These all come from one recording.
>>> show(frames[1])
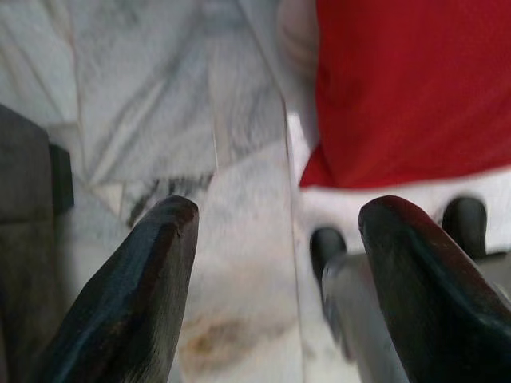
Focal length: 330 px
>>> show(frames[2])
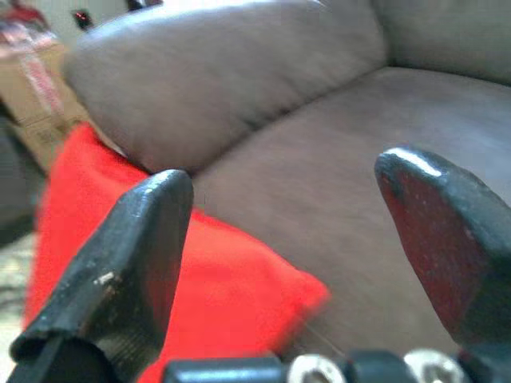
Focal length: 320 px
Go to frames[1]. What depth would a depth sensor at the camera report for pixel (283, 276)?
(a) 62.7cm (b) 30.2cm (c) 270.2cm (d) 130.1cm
(a)
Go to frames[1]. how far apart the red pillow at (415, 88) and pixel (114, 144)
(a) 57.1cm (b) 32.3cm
(a)
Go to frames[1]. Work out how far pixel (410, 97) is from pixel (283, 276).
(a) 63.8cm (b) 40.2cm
(b)
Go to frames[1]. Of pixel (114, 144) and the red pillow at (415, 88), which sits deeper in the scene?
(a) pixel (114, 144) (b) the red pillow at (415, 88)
(a)
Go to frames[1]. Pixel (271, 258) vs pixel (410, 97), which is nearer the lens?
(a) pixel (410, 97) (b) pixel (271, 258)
(a)
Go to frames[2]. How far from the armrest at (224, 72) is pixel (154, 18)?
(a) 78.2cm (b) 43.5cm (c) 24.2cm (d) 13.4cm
(d)
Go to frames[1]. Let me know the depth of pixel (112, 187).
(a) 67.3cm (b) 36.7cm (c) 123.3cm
(a)
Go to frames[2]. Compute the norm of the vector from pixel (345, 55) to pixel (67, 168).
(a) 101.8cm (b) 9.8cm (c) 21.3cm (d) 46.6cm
(d)
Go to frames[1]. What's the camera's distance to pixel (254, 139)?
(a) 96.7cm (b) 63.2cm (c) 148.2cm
(b)
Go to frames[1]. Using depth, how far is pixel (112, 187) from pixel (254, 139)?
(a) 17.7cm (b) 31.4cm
(b)
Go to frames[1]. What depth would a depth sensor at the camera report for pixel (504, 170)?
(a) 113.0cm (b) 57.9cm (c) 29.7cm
(b)
